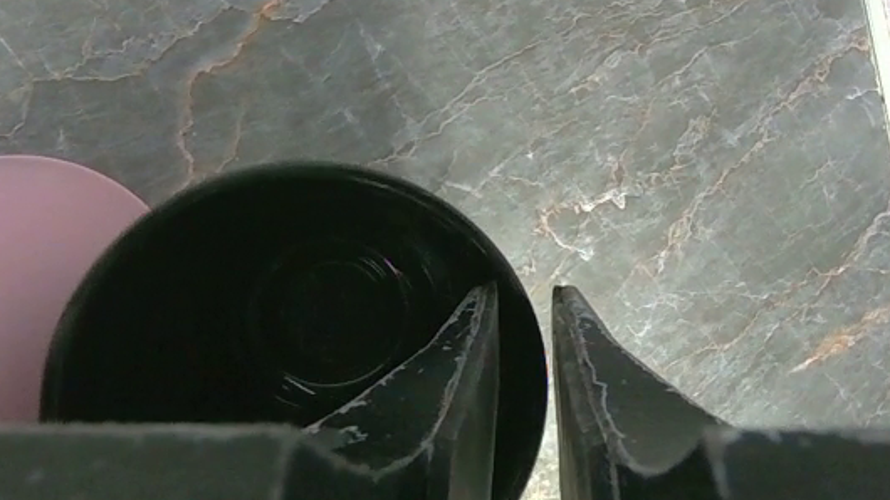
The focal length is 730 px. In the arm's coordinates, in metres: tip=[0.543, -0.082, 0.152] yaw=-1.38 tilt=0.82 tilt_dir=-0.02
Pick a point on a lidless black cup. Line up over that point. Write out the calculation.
Lidless black cup: at (281, 284)
Spot straight below the gripper: (452, 232)
Gap right in the picture: about -0.057 m
Gap up in the picture: about -0.008 m
Picture right, in the arm's axes = (cos(yaw), sin(yaw)) = (cos(-1.38), sin(-1.38)) = (0.190, -0.982)
Picture up, in the arm's axes = (-sin(yaw), cos(yaw)) = (0.982, 0.190)
Move = gap right * picture right + gap up * picture up = -0.057 * (0.190, -0.982) + (-0.008) * (0.982, 0.190) = (-0.019, 0.054) m
Goal = tip + move = (0.543, -0.082) + (-0.019, 0.054) = (0.524, -0.028) m
Length of the move = sqrt((-0.019)^2 + 0.054^2) = 0.057 m
Lined up before moving (within 0.02 m)? 0.057 >= 0.02, so no
